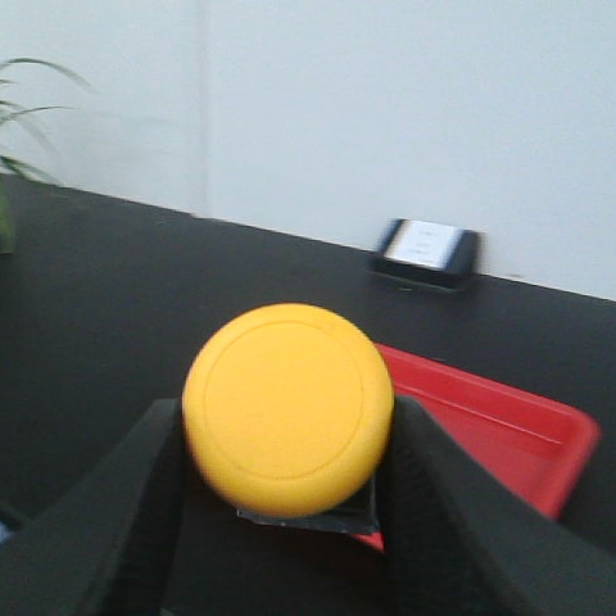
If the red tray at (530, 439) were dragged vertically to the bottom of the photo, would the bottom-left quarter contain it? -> no
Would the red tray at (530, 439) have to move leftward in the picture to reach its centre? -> yes
